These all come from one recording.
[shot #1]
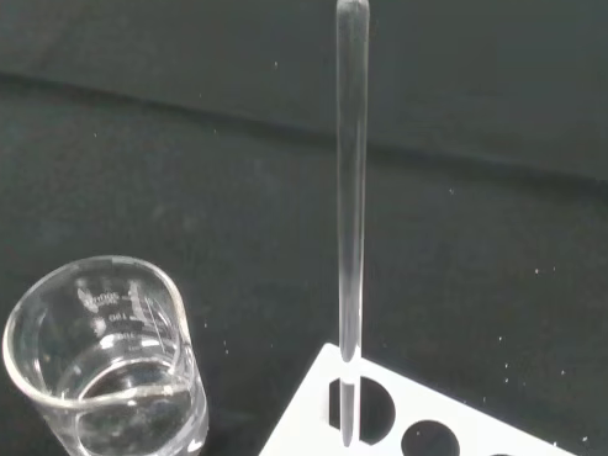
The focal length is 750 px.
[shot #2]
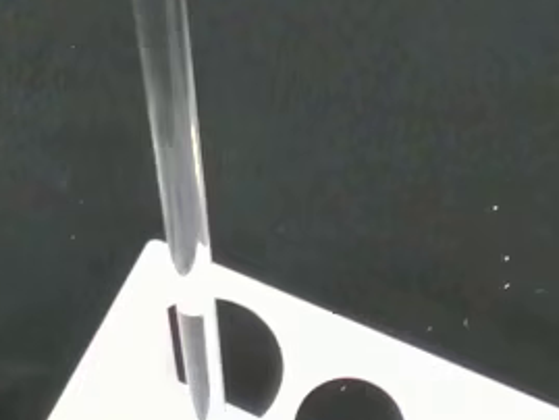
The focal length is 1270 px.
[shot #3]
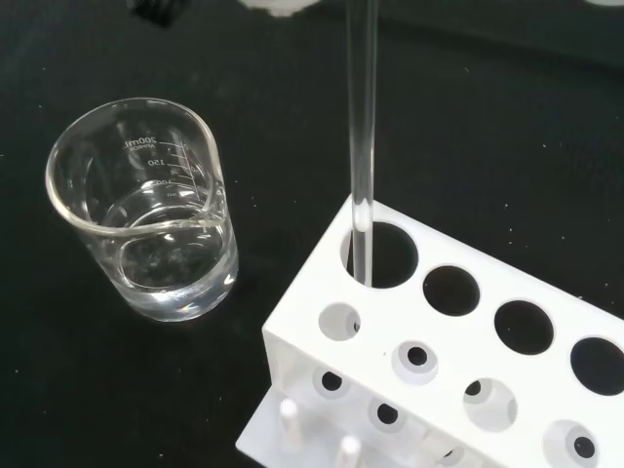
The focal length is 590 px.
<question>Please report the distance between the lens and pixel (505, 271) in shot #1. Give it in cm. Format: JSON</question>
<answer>{"value_cm": 42.6}</answer>
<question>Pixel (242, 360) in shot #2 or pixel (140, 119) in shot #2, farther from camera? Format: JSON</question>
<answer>{"value": "pixel (140, 119) in shot #2"}</answer>
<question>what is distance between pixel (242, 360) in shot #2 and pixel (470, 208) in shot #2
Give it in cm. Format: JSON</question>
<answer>{"value_cm": 13.3}</answer>
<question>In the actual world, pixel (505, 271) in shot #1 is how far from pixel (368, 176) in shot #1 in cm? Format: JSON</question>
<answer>{"value_cm": 10.6}</answer>
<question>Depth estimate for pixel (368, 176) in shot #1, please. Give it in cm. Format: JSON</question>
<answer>{"value_cm": 47.6}</answer>
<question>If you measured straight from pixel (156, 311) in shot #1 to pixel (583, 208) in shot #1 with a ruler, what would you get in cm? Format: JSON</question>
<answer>{"value_cm": 26.8}</answer>
